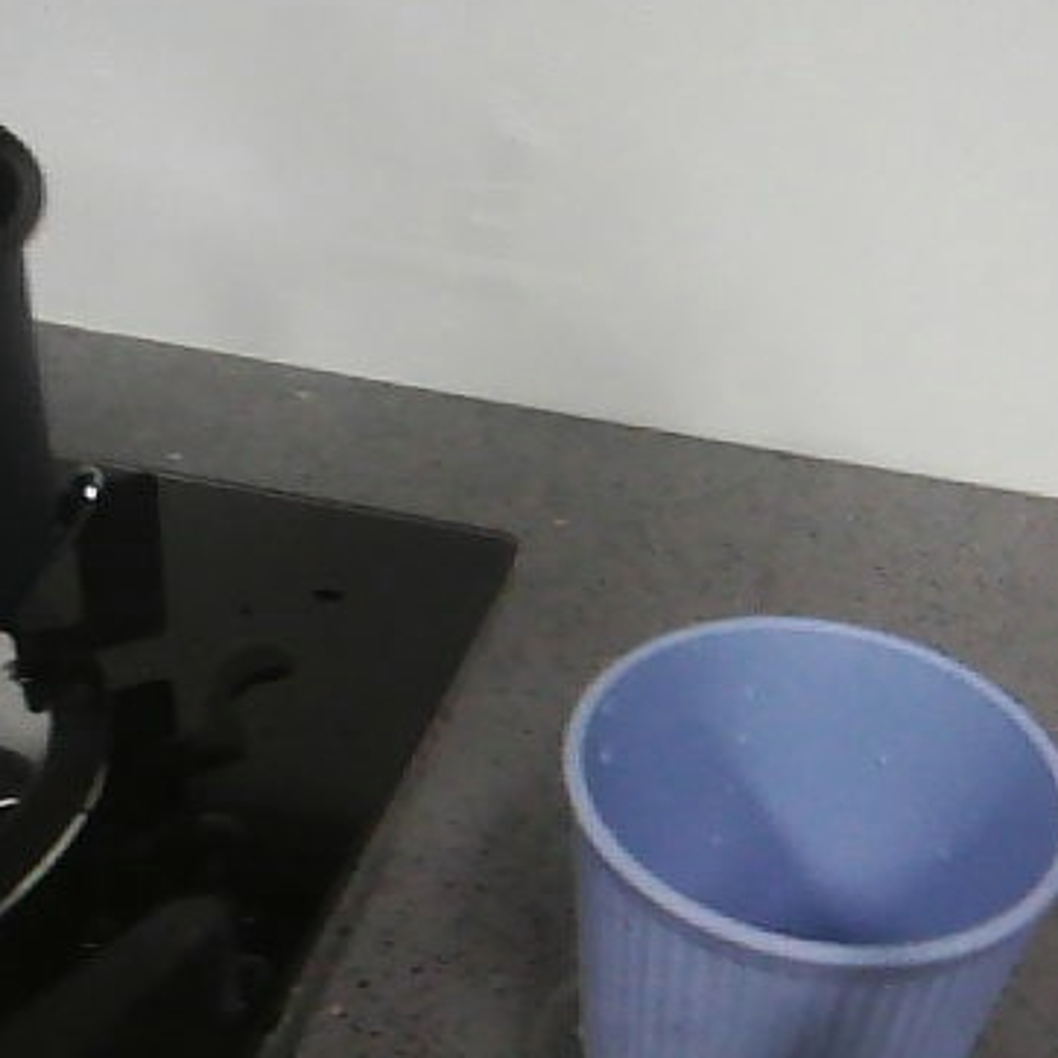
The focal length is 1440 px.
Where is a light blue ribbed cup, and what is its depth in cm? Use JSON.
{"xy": [828, 828], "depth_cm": 27.4}
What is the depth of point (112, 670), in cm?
39.0
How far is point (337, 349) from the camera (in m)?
0.533
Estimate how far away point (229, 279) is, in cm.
51.9
